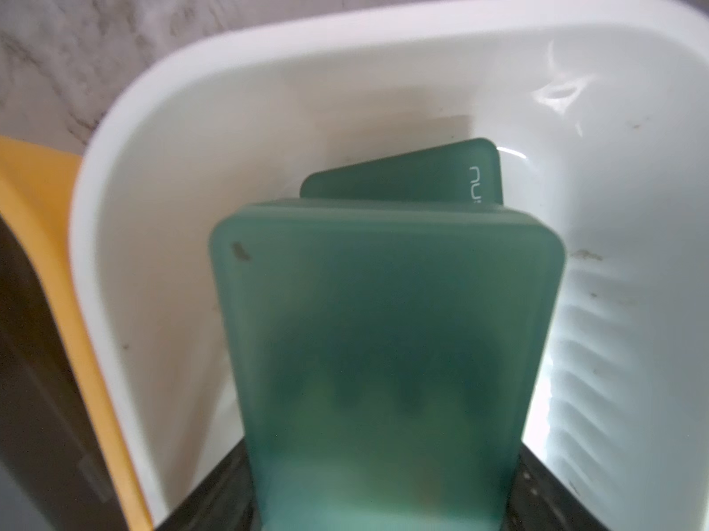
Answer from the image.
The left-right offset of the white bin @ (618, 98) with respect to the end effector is 0.05 metres right.
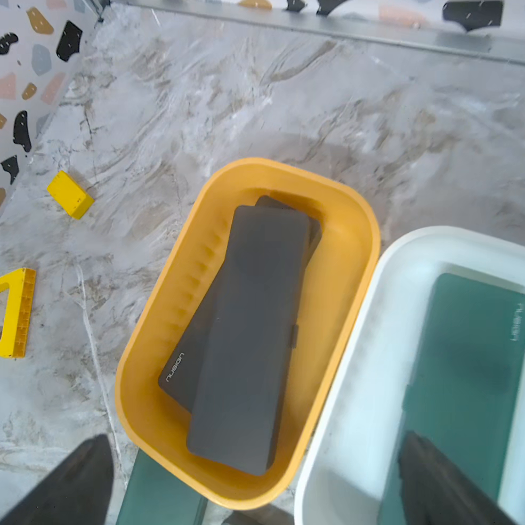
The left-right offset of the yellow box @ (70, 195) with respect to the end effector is 0.23 metres left.
